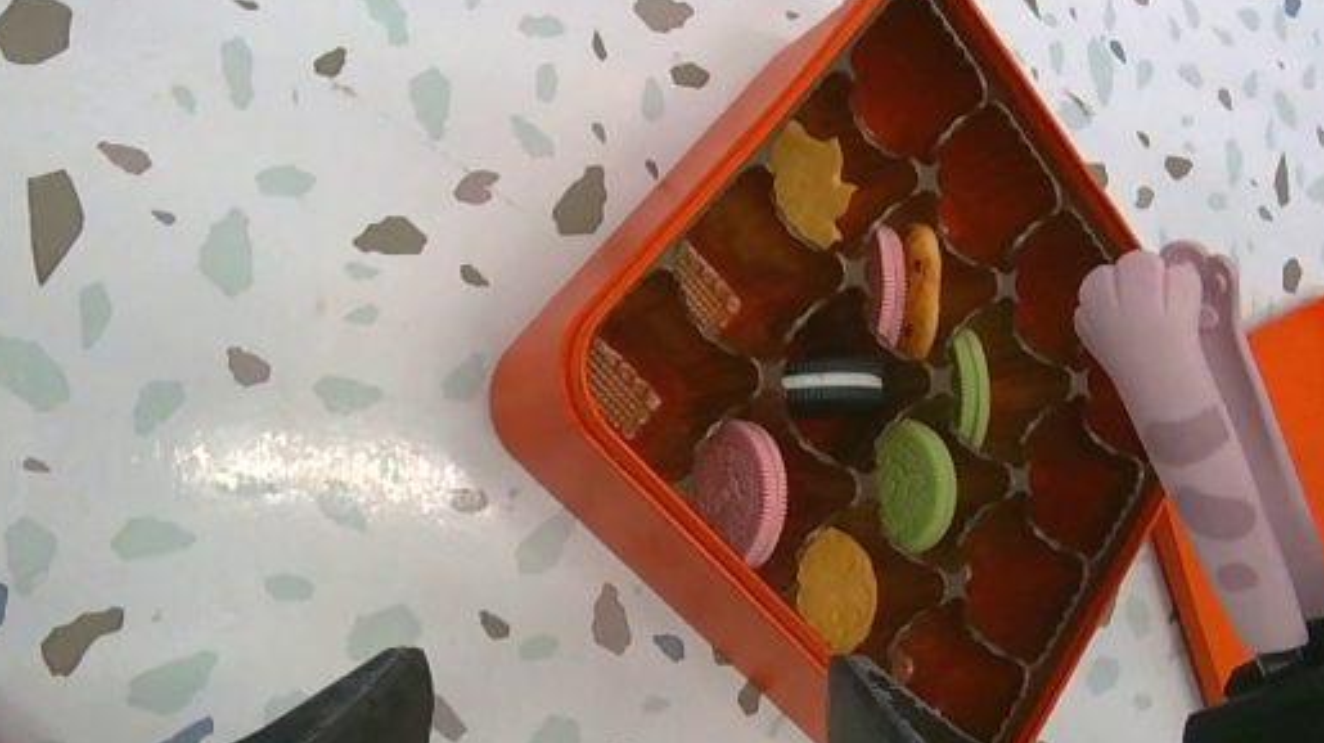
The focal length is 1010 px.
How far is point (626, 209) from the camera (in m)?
0.304
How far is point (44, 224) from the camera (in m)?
0.231
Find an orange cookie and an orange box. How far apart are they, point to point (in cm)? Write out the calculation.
Orange cookie: pixel (919, 327), depth ~ 29.4 cm
Orange box: pixel (618, 379), depth ~ 29.4 cm
Offset in the image plane ~ 9.0 cm
Depth offset = 29.4 - 29.4 = 0.0 cm
Total distance = sqrt(offset in the image plane**2 + depth offset**2) = sqrt(9.0**2 + 0.0**2) = 9.0 cm
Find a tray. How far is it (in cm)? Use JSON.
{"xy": [1320, 358], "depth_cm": 47.5}
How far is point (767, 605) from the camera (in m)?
0.255
